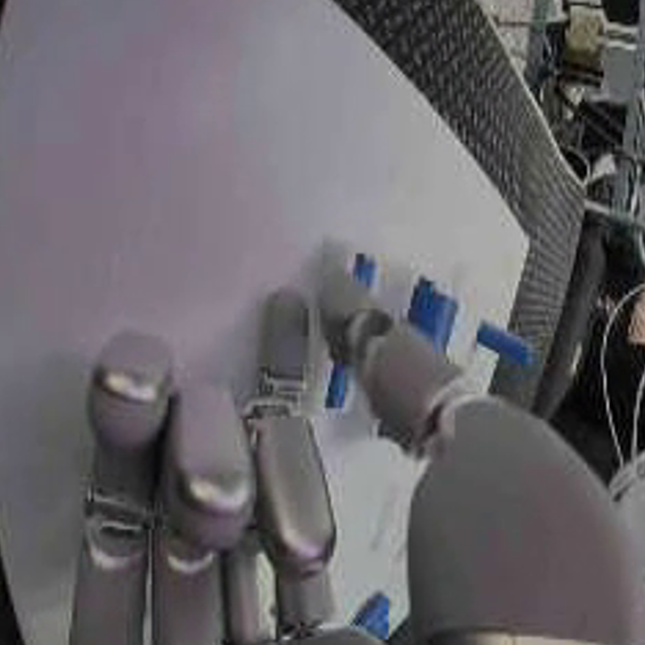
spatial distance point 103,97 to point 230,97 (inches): 1.4
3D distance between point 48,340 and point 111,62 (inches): 2.2
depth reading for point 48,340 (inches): 3.1
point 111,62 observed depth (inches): 3.0
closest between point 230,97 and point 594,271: point 230,97
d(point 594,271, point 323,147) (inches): 53.8
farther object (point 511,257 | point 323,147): point 511,257
